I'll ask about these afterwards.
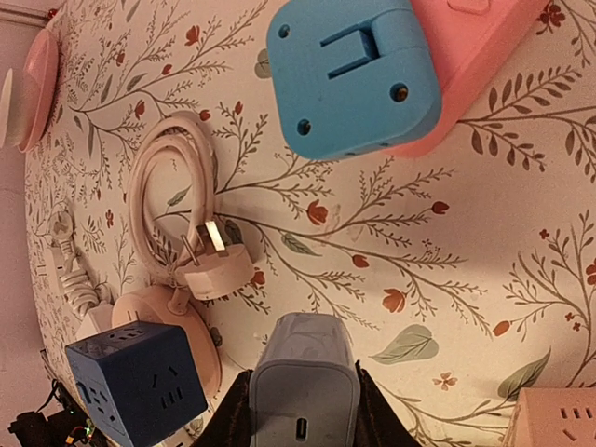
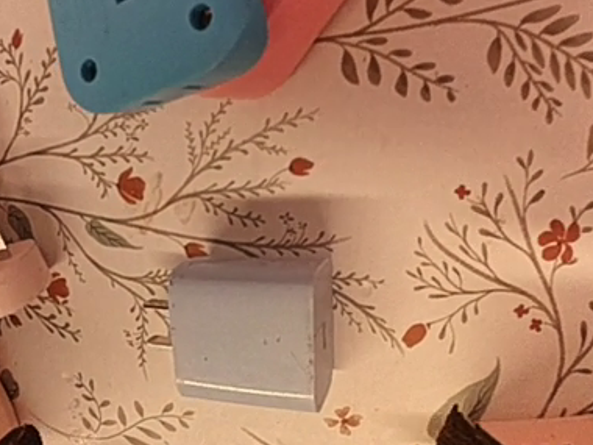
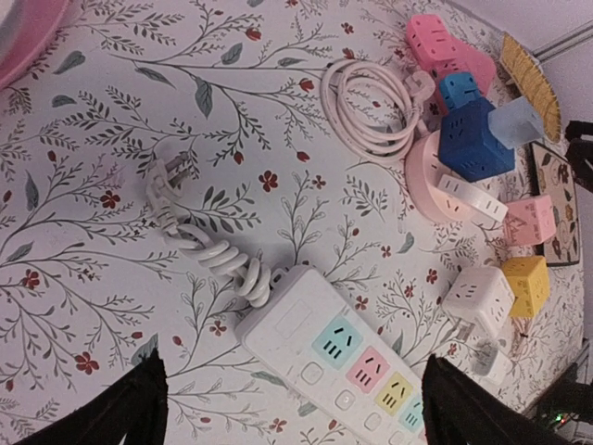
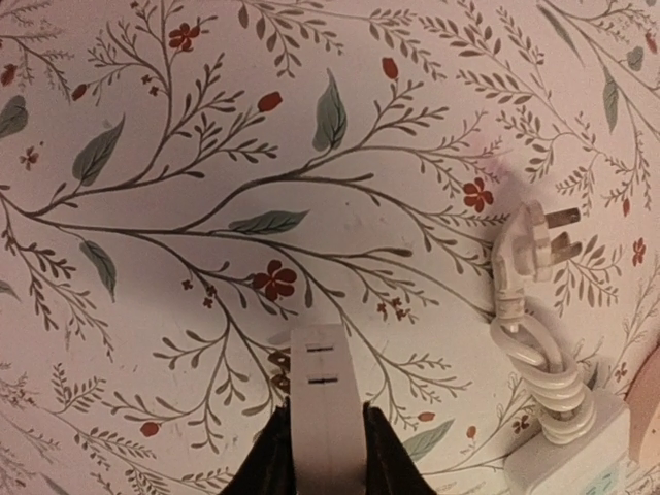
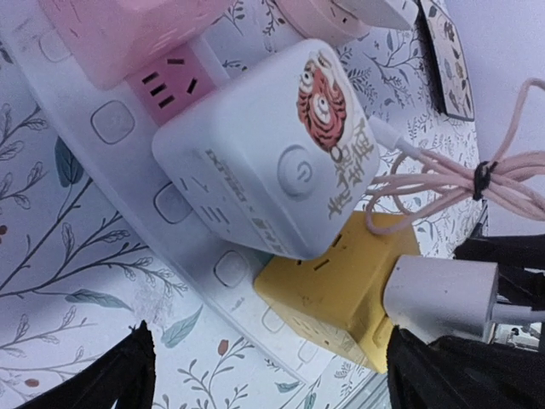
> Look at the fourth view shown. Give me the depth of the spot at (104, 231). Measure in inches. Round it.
5 inches
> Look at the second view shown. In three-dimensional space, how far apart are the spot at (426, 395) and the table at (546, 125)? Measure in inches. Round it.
3 inches
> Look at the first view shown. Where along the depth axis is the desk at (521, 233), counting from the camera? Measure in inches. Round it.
4 inches
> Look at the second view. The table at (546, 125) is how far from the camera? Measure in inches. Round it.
5 inches
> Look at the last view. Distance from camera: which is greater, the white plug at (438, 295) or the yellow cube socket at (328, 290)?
the yellow cube socket
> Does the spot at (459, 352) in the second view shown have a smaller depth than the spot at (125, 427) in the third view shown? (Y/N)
N
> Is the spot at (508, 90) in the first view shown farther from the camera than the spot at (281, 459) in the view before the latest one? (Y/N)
Y
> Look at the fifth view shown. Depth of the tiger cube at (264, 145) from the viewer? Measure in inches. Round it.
3 inches
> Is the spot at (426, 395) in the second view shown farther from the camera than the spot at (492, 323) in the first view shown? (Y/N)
Y
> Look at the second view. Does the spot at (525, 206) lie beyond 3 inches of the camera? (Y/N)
Y
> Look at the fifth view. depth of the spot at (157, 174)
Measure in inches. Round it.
5 inches
